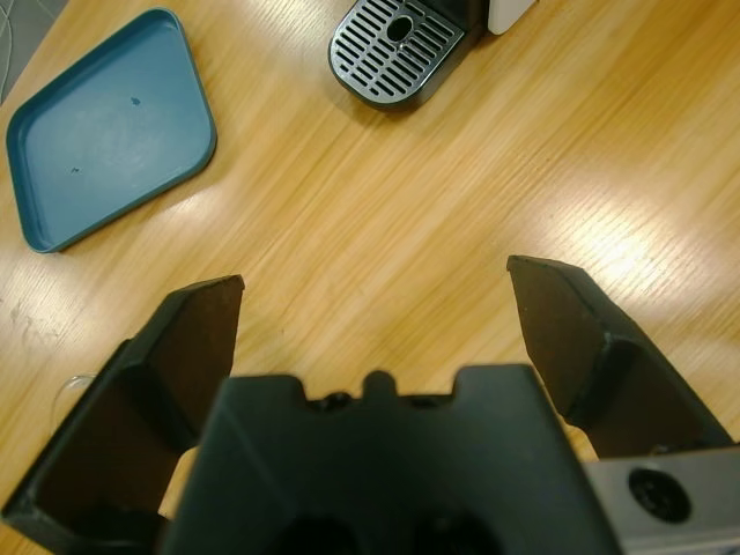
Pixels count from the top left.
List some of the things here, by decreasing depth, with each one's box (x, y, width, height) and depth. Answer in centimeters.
- blue plastic tray: [7, 9, 209, 243]; 32.2 cm
- black coffee machine: [330, 0, 204, 109]; 24.4 cm

